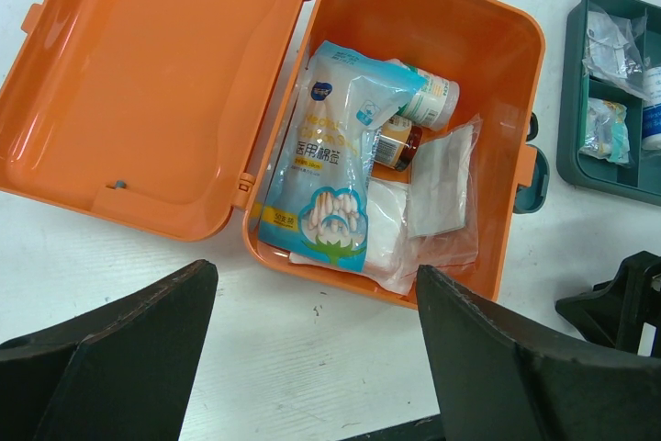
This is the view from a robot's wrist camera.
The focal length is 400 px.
If someone behind the camera can't find the medicine kit at [122, 130], should I say check to the left or right of the packet at [357, 87]?
Left

Rotate this picture by 180°. Which side is the packet at [357, 87] on relative to the medicine kit at [122, 130], right or left?
Left

